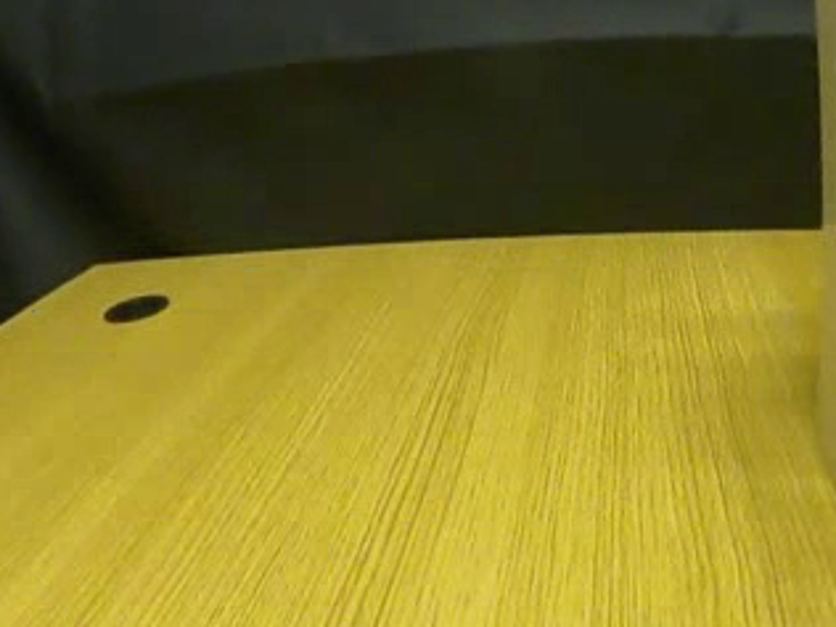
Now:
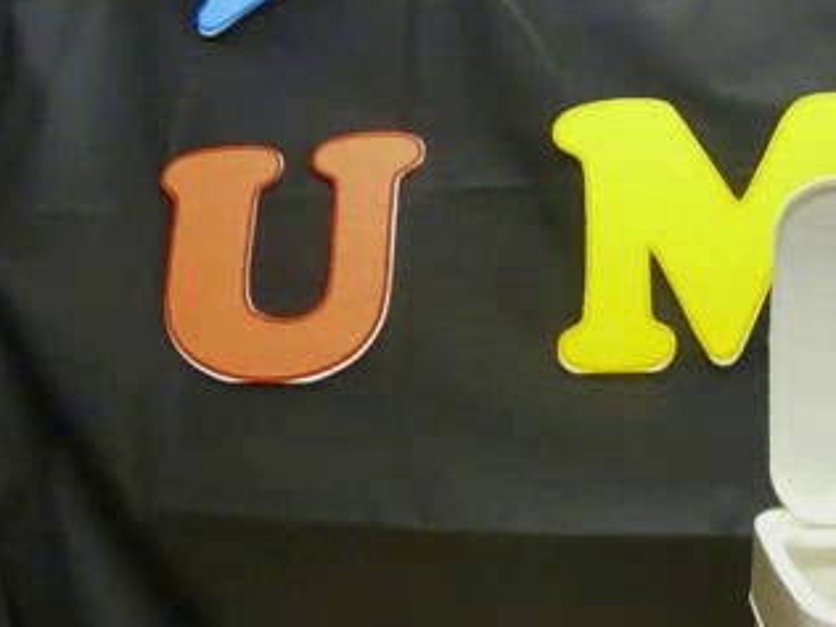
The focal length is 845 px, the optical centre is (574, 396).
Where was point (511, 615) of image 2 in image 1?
[482, 165]
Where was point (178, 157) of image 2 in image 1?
out of view
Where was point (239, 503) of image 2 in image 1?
[166, 88]
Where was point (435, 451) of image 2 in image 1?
out of view
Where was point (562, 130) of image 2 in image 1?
out of view
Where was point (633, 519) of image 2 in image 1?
[619, 22]
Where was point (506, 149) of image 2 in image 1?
out of view
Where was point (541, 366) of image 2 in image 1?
out of view
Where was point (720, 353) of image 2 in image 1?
out of view
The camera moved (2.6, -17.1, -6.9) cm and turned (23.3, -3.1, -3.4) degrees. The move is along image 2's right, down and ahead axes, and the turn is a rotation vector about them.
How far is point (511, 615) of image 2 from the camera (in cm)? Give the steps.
Match in image 1: (482, 165)
Lens distortion: too large to triangulate
Depth ≈ 77.8 cm
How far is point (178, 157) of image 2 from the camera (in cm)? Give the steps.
Match in image 1: out of view, so can't triangulate
Depth ≈ 82.1 cm
